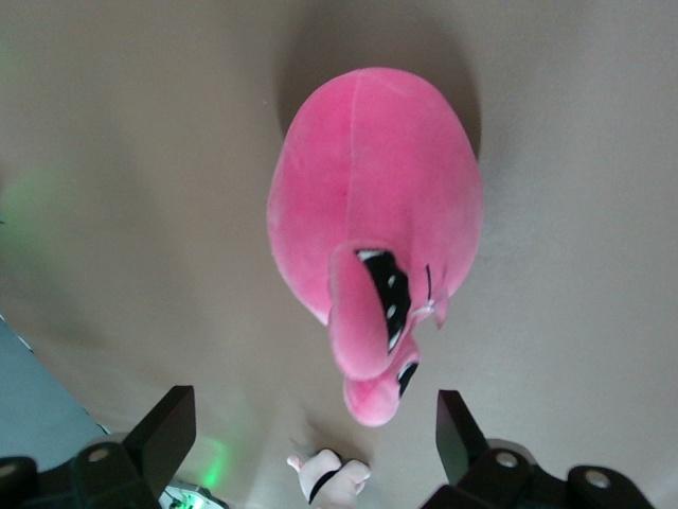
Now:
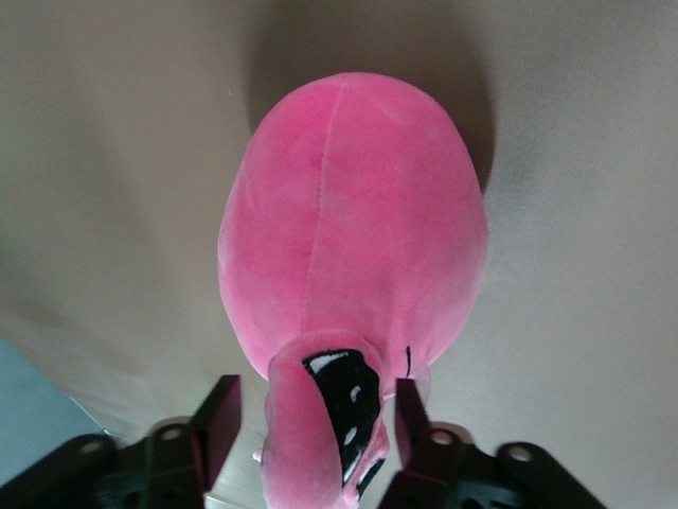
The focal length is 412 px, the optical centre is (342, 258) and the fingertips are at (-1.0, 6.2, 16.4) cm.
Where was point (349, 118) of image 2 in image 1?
[367, 95]
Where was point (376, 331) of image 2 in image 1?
[402, 248]
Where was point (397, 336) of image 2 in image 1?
[418, 252]
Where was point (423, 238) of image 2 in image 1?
[430, 176]
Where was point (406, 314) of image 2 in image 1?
[423, 235]
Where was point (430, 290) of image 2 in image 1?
[440, 216]
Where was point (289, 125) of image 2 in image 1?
[322, 106]
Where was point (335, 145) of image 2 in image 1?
[359, 114]
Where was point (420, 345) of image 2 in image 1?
[437, 265]
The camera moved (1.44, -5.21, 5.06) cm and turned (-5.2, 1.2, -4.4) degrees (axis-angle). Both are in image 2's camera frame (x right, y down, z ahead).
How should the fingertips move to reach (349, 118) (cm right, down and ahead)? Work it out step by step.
Same point in image 1: (367, 95)
Lens distortion: small
Without the rotation = (367, 95) rotated by (5.2, -1.2, 4.4) degrees = (374, 53)
Shift in y = 53 − 118 = -65 px
Pixels from centre = 53 − 258 = -205 px
Depth = (focal length × move down − pixels from centre × move ahead) ÷ shift = (412 × (-5.21) − (-205) × 5.06) ÷ (-65) = (-2146.52 − (-1037.3)) ÷ (-65) = -1109.22 ÷ (-65) = 17.1 cm
Right of the camera = (x − centre x) × depth ÷ focal length = (349 − 342) × 17.1 ÷ 412 = 0.3 cm
Down from the camera = (y − centre y) × depth ÷ focal length = (118 − 258) × 17.1 ÷ 412 = -5.8 cm
Offset = (right, down, depth) − fingertips = (0.3, -5.8, 17.1) − (-1.0, 6.2, 16.4) = (1.3, -12.0, 0.7) cm
Between the fingers? no
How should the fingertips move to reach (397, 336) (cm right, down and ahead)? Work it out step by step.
Same point in image 1: (418, 252)
Lens distortion: small
Without the rotation = (418, 252) rotated by (5.2, -1.2, 4.4) degrees = (411, 220)
Shift in y = 220 − 336 = -116 px
Pixels from centre = 220 − 258 = -38 px
Depth = (focal length × move down − pixels from centre × move ahead) ÷ shift = (412 × (-5.21) − (-38) × 5.06) ÷ (-116) = (-2146.52 − (-192.28)) ÷ (-116) = -1954.24 ÷ (-116) = 16.8 cm
Right of the camera = (x − centre x) × depth ÷ focal length = (397 − 342) × 16.8 ÷ 412 = 2.2 cm
Down from the camera = (y − centre y) × depth ÷ focal length = (336 − 258) × 16.8 ÷ 412 = 3.2 cm
Offset = (right, down, depth) − fingertips = (2.2, 3.2, 16.8) − (-1.0, 6.2, 16.4) = (3.2, -3.0, 0.4) cm
Between the fingers? no
